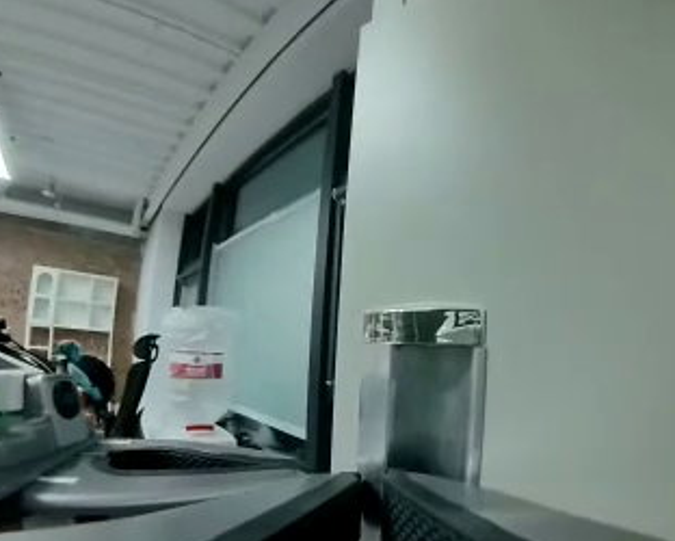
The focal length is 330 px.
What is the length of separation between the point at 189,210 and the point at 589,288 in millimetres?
3948

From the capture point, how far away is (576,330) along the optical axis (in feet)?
0.286

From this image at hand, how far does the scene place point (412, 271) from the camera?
0.145 m

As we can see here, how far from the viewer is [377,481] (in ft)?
0.323

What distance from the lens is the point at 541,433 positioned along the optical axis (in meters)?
0.087

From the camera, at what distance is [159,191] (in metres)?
3.472

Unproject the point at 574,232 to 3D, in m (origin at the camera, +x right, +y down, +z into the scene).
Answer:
(0.078, -0.015, 0.094)

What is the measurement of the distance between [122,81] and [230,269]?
5.193ft

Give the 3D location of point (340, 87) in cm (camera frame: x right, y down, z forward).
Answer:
(0.5, -94.1, 160.3)

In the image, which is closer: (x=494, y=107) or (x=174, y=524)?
(x=174, y=524)

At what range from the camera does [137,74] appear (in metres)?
1.958

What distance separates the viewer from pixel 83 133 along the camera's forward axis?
99.25 inches

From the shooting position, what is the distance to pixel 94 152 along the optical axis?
2830mm

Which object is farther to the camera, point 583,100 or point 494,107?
point 494,107

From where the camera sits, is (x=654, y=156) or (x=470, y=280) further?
(x=470, y=280)

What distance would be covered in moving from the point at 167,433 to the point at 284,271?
3.264ft

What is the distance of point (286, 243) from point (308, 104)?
0.862 metres

